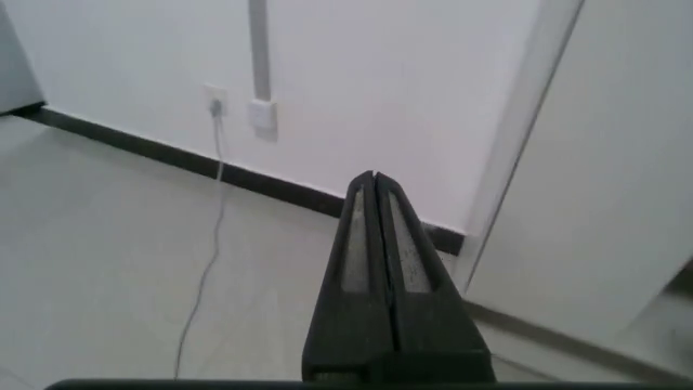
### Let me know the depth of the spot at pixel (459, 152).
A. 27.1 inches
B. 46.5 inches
A

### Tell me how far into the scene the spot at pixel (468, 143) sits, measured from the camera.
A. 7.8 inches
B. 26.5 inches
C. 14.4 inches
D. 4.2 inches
B

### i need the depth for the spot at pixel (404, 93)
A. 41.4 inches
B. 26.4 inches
B

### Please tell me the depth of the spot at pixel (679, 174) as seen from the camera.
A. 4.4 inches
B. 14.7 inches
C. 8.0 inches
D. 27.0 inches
B

